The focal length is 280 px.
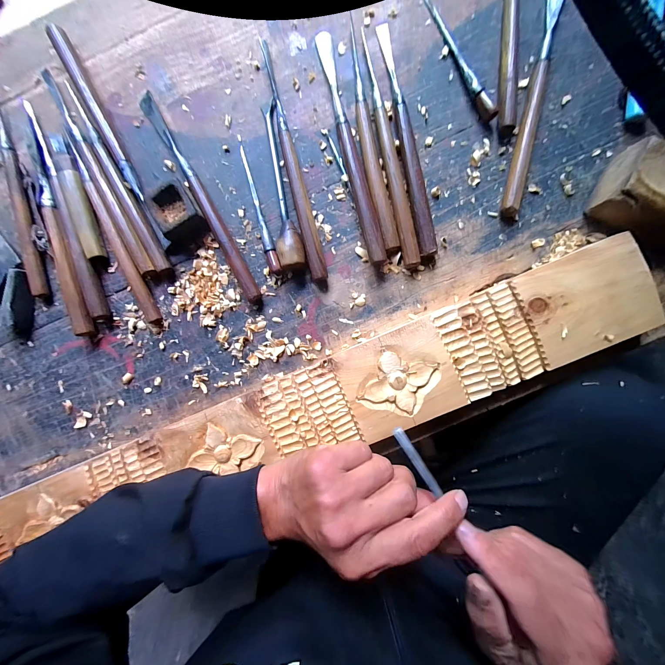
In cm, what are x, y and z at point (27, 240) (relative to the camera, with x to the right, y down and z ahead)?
(-34.8, -10.5, 32.1)

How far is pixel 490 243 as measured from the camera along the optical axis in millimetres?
308

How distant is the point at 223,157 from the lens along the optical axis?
32.1cm

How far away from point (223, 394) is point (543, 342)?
346 mm

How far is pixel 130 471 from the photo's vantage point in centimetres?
30.4

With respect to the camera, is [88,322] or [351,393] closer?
[351,393]

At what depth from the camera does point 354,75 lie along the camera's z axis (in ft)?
1.012

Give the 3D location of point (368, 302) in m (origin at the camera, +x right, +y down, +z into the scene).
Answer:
(0.041, -0.034, 0.315)

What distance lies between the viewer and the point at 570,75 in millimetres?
303

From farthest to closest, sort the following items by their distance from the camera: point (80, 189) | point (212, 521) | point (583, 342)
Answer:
point (80, 189)
point (583, 342)
point (212, 521)

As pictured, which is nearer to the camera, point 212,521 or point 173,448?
point 212,521

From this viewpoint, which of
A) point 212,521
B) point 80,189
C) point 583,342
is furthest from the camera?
point 80,189

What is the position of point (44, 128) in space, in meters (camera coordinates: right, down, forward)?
(-0.329, -0.233, 0.321)

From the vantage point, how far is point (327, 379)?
0.964 ft

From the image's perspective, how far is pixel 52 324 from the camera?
1.106ft

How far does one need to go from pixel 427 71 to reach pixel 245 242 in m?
0.275

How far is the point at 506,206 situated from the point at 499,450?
281 mm

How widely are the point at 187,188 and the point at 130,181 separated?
6.6 cm

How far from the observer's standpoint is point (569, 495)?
0.284 m

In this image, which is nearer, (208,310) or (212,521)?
(212,521)

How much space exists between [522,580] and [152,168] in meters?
0.499

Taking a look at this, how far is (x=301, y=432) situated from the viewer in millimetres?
294

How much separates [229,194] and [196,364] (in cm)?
19.8
